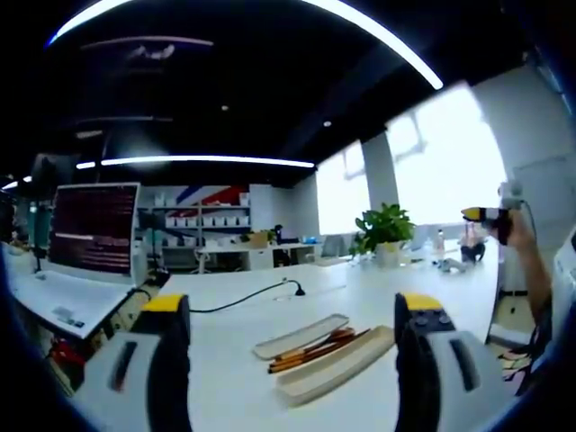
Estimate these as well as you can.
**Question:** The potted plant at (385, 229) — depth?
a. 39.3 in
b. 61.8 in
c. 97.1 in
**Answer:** a. 39.3 in

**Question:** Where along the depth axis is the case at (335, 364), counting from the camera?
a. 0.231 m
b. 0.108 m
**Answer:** a. 0.231 m

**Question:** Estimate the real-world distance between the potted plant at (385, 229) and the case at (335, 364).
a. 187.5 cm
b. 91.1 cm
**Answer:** b. 91.1 cm

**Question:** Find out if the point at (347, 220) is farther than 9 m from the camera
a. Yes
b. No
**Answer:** b. No

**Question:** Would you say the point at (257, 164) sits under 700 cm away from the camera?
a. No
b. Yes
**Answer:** b. Yes

